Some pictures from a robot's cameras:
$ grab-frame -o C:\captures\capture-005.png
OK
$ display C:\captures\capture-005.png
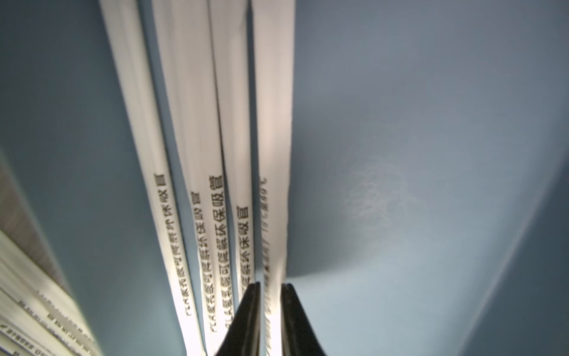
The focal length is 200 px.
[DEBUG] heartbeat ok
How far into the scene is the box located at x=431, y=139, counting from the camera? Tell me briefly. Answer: It's about 7.1 centimeters away.
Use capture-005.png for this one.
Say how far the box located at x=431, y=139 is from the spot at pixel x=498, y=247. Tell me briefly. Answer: It's about 5.5 centimeters.
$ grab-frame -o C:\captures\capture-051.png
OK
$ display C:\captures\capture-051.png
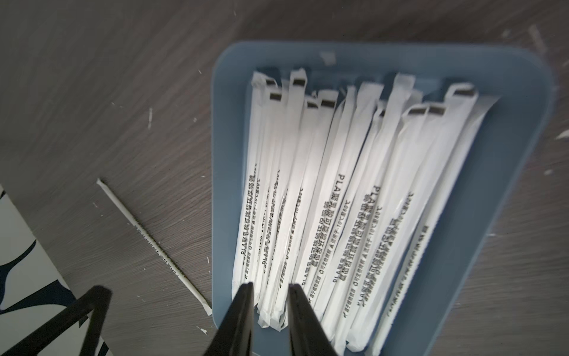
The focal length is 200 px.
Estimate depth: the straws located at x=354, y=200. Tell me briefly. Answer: It's 16.6 centimeters away.
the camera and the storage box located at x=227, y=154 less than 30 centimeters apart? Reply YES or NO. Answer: YES
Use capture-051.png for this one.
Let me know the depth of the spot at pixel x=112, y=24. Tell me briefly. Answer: The spot at pixel x=112, y=24 sits about 21.2 centimeters away.
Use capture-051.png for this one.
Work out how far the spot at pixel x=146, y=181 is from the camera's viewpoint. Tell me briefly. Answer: That's 26.4 centimeters.
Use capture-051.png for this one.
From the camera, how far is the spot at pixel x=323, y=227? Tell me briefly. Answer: Depth: 18.2 centimeters.
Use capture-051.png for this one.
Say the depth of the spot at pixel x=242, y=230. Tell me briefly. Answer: Depth: 20.1 centimeters.
